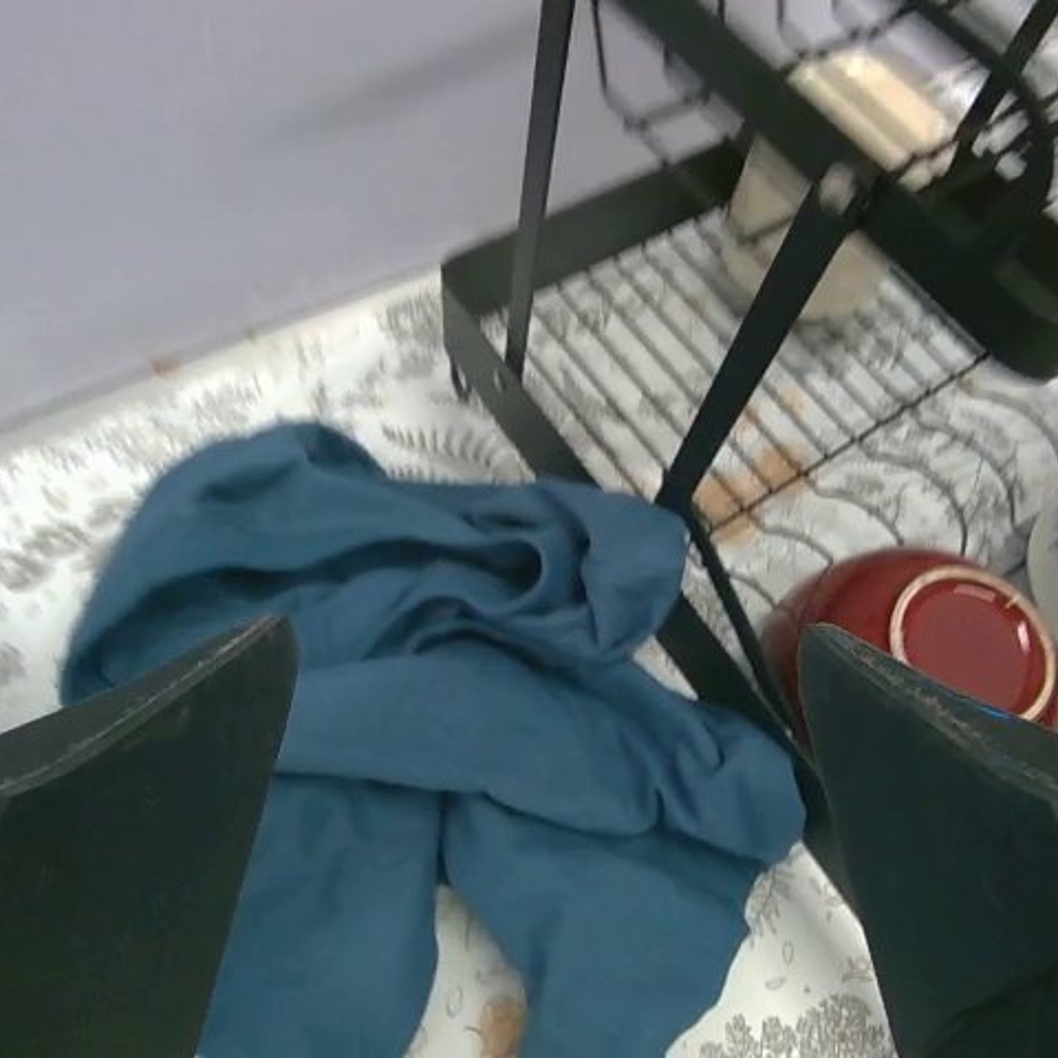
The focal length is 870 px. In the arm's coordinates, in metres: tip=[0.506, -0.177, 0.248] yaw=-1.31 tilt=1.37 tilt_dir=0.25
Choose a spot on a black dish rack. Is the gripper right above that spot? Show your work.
Black dish rack: pixel (1001, 281)
Going straight down, the gripper lands at: (506, 812)
Offset right in the image: about 0.079 m
Offset up in the image: about 0.060 m
Image right, in the arm's axes = (cos(yaw), sin(yaw)) = (cos(-1.31), sin(-1.31)) = (0.258, -0.966)
Image up, in the arm's axes = (-sin(yaw), cos(yaw)) = (0.966, 0.258)
Move = offset right * image right + offset up * image up = 0.079 * (0.258, -0.966) + 0.060 * (0.966, 0.258) = (0.078, -0.061) m
Target = tip + move = (0.506, -0.177) + (0.078, -0.061) = (0.584, -0.238) m
Distance to move = sqrt(0.078^2 + (-0.061)^2) = 0.099 m
Lined up (within 0.02 m)? 0.099 >= 0.02, so no
